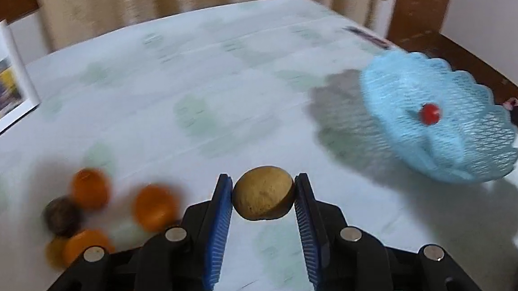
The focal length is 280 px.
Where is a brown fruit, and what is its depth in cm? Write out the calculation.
Location: (264, 192)
Opposite edges: (263, 166), (263, 219)
Size in pixels = 219 - 166 = 53 px
Physical size ≈ 2.3 cm
Depth = focal length · physical size / size in pixels = 280 · 2.3 / 53 = 12.2 cm
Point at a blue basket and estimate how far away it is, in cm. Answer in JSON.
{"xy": [469, 146], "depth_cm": 27.7}
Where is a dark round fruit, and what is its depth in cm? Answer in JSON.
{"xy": [62, 215], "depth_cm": 18.1}
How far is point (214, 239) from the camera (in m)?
0.08
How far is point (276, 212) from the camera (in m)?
0.11
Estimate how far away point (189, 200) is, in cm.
23.0
